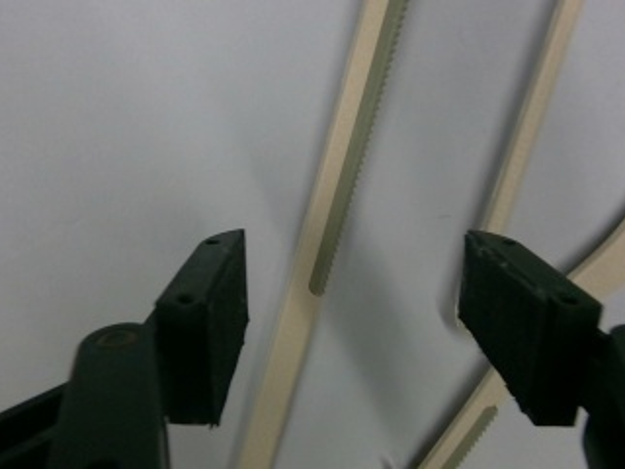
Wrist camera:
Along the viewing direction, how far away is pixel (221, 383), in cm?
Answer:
around 7.8 cm
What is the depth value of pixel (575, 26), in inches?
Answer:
around 5.2 in
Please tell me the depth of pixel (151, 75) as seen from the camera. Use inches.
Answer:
around 5.1 in
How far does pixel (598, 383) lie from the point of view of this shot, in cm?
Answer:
around 6.7 cm
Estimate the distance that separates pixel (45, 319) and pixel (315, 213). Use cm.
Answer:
around 9.9 cm
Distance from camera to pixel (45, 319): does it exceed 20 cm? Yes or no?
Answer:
no
